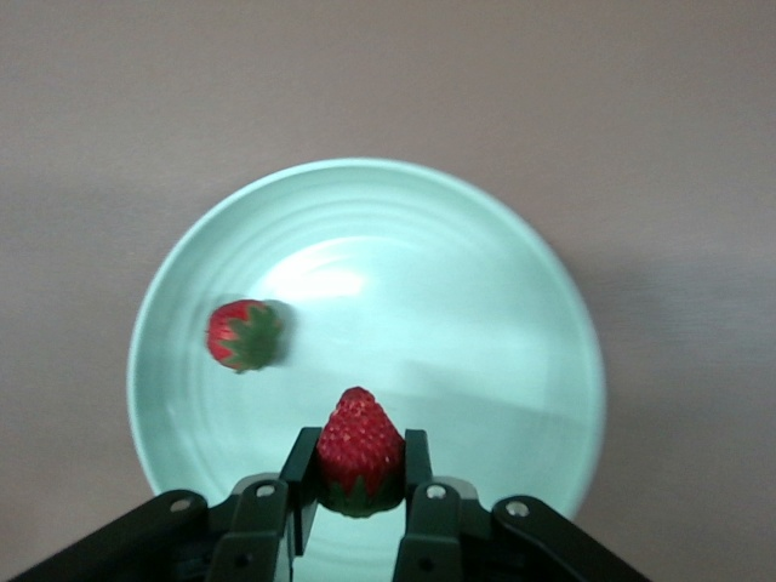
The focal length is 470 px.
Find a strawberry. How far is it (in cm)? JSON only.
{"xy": [359, 441], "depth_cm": 13.7}
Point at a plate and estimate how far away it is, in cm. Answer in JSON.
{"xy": [509, 365], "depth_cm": 20.7}
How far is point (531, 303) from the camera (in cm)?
19.7
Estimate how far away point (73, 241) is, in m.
0.23
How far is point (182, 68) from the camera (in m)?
0.22
